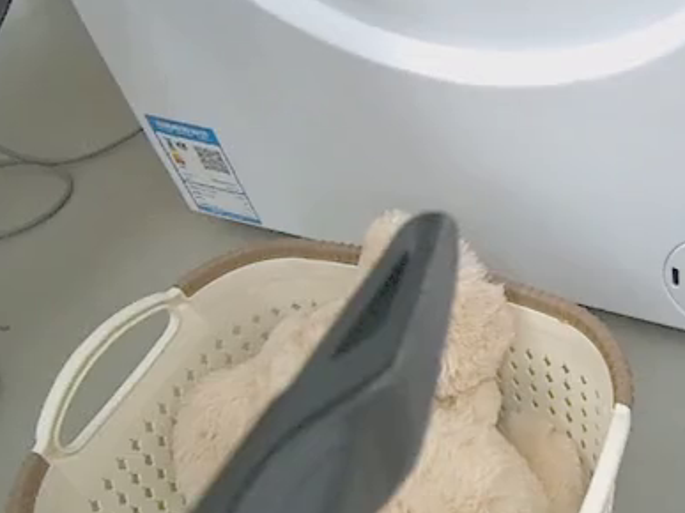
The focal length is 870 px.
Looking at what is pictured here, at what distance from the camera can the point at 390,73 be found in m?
0.560

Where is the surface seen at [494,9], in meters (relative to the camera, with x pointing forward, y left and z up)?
(0.494, -0.084, 0.144)

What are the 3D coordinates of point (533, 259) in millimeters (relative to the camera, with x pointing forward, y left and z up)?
(623, -135, -2)

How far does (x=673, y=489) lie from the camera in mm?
551

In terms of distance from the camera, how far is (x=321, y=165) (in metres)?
0.676

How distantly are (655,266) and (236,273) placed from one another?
0.885ft

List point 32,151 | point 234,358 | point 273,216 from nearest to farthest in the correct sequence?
1. point 234,358
2. point 273,216
3. point 32,151

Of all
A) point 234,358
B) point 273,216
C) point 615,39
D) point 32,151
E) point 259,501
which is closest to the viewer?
point 259,501

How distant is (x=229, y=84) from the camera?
663 millimetres

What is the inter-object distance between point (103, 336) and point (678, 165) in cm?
34.1

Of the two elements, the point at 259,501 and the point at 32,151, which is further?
the point at 32,151

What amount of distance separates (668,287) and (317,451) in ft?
1.751

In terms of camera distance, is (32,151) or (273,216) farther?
(32,151)

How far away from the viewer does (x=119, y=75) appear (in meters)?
0.730

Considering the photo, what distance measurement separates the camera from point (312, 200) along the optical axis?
0.718 m

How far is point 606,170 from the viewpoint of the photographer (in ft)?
1.693

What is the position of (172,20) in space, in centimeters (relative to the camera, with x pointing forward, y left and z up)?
(64.0, 11.2, 16.3)

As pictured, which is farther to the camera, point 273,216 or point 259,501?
point 273,216

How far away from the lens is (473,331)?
0.497 metres

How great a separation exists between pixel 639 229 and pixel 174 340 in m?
0.296

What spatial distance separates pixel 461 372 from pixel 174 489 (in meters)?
0.194

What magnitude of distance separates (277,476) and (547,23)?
44.1cm

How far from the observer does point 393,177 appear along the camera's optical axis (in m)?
0.640
